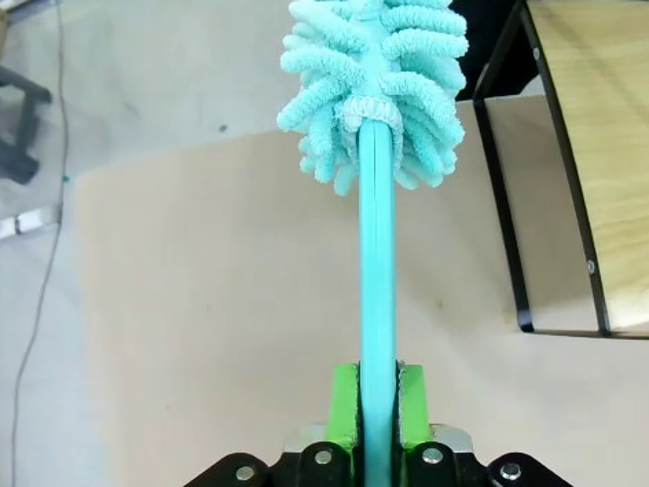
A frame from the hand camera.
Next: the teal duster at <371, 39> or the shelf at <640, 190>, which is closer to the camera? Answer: The teal duster.
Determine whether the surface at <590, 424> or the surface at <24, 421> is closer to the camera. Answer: The surface at <590, 424>.
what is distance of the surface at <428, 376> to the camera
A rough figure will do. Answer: About 39 cm.
